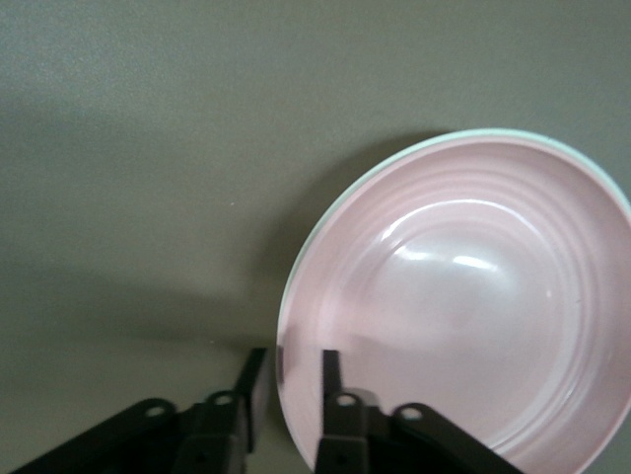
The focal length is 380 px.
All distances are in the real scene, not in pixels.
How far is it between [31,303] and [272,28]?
16.9cm

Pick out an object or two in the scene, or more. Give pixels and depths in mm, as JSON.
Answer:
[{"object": "pink plate", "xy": [463, 297], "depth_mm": 197}]

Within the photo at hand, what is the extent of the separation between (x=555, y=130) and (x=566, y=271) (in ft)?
0.241

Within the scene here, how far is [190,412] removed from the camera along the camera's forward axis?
12.1 centimetres

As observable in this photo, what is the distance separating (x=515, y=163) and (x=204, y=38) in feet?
0.490

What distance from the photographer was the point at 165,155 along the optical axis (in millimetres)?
173

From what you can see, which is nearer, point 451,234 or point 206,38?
point 206,38

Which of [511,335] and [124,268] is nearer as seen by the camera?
[124,268]

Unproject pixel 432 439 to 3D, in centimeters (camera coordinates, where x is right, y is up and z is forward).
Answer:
(3.0, -5.2, 9.9)

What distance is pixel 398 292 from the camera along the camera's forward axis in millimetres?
191

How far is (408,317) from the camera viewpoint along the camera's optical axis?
0.638ft

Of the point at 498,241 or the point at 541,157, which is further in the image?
the point at 498,241

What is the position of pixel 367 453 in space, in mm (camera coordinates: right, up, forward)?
(11, -50, 89)

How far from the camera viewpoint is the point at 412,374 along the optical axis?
20.1 cm

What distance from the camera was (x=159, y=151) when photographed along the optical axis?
0.565ft

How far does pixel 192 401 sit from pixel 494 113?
21.4 cm

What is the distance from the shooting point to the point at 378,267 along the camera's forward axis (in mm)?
185

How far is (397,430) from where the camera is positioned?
0.351 feet
